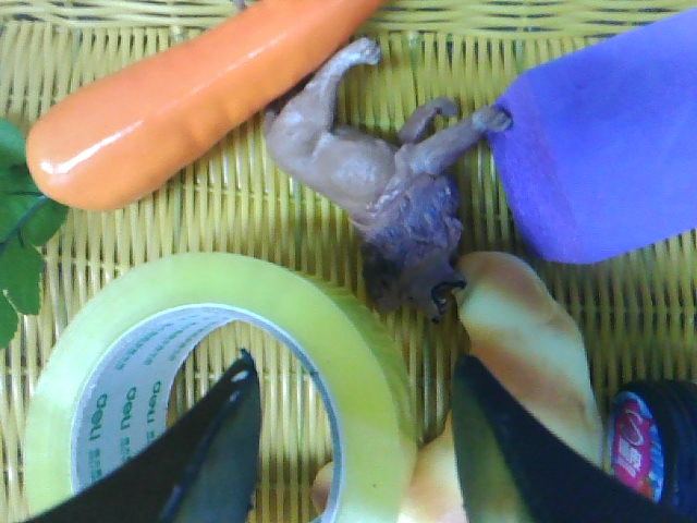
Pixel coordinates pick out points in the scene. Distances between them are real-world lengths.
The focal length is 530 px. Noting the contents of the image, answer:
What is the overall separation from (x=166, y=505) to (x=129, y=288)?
105 millimetres

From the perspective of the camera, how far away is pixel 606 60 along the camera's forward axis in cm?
15.6

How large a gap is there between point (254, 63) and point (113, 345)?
0.100m

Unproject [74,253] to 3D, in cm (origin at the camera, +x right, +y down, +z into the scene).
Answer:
(-10.7, 0.1, 20.8)

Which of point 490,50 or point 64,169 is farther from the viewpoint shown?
point 490,50

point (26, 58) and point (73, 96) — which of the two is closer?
point (73, 96)

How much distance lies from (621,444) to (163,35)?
0.229m

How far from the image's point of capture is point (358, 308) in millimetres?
165

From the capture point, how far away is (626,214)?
155mm

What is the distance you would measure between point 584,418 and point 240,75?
0.517 feet

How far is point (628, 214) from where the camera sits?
155mm

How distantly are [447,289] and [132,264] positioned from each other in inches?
4.75

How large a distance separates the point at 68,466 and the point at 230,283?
0.227ft

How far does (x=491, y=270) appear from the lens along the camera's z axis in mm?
189

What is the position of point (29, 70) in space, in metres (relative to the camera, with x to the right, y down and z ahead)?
(-0.127, -0.071, 0.212)

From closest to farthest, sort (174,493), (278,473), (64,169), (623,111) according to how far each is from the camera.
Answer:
(174,493)
(623,111)
(64,169)
(278,473)

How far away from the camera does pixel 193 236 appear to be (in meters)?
0.208

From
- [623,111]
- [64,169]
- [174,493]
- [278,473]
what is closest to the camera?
[174,493]

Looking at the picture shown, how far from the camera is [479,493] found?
8.9 cm

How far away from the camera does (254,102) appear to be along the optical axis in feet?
0.611

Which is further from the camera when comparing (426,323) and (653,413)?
(426,323)

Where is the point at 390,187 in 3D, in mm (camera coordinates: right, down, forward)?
(13, -21, 181)

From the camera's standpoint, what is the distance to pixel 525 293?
0.183 meters
